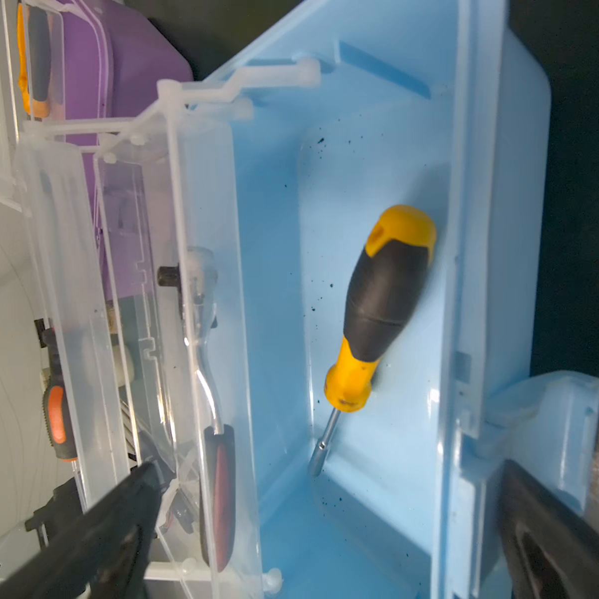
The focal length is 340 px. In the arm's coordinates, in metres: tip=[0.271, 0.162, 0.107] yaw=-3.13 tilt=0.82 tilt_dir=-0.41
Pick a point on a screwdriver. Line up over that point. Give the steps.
Screwdriver: pixel (389, 275)
Spot straight below the gripper: (454, 385)
Offset right in the image ~ -0.017 m
Offset up in the image ~ 0.051 m
Image right, in the arm's axes = (cos(yaw), sin(yaw)) = (cos(-3.13), sin(-3.13)) = (-1.000, -0.012)
Image up, in the arm's axes = (-sin(yaw), cos(yaw)) = (0.012, -1.000)
Move = offset right * image right + offset up * image up = -0.017 * (-1.000, -0.012) + 0.051 * (0.012, -1.000) = (0.018, -0.051) m
Target = tip + move = (0.271, 0.162) + (0.018, -0.051) = (0.289, 0.111) m
Length of the move = sqrt(0.018**2 + (-0.051)**2) = 0.054 m
Lined up before moving (within 0.02 m)? 0.054 >= 0.02, so no
